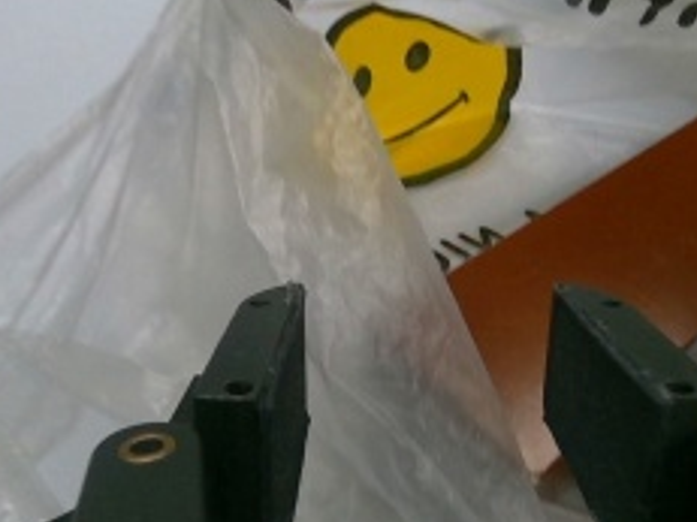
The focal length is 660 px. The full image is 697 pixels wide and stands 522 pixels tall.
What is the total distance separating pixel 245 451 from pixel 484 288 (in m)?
0.09

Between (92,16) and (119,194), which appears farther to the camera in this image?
(92,16)

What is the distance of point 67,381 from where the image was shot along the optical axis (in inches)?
7.38

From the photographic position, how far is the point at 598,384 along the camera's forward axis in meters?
0.08

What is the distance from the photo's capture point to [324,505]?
158 millimetres

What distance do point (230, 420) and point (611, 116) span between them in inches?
9.80

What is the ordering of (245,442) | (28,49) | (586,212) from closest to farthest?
1. (245,442)
2. (586,212)
3. (28,49)

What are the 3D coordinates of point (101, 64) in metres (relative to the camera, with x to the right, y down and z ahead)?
(-0.112, -0.088, 0.303)

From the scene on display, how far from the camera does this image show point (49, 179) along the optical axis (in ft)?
0.81

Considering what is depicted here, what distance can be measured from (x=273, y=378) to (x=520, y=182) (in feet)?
0.62

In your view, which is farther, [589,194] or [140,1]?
[140,1]

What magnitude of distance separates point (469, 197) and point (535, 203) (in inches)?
0.95

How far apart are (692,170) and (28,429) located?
194 millimetres

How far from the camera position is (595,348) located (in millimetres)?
85

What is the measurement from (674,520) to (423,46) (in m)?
0.20

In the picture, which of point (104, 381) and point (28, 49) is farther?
point (28, 49)

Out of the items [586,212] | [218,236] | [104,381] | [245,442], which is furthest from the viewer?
[218,236]

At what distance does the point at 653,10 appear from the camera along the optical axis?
8.71 inches

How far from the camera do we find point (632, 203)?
0.17 meters

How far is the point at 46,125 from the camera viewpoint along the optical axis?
271mm

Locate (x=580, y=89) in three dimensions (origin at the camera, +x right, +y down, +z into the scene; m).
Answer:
(0.098, -0.072, 0.278)

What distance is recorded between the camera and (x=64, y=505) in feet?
0.53

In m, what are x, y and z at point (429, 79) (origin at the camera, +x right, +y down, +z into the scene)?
(0.032, -0.070, 0.258)
